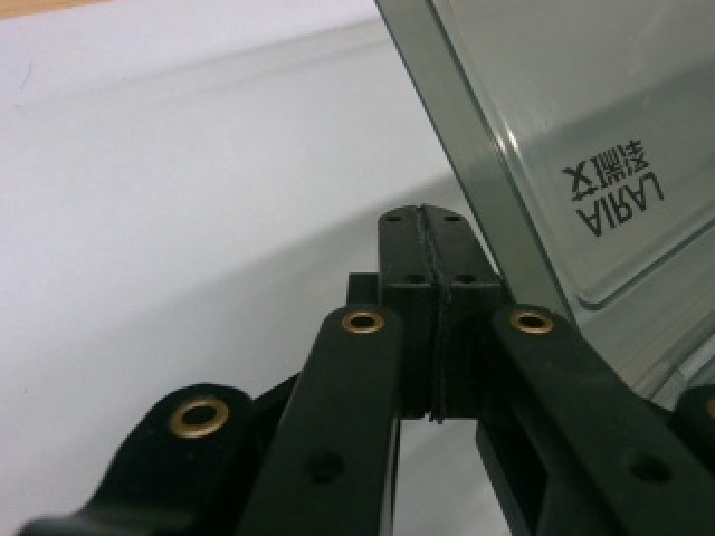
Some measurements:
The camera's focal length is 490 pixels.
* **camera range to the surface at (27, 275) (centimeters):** 13.2
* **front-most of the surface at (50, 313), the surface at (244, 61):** surface at (50, 313)
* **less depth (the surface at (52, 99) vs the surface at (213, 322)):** surface at (213, 322)
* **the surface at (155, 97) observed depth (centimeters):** 17.4
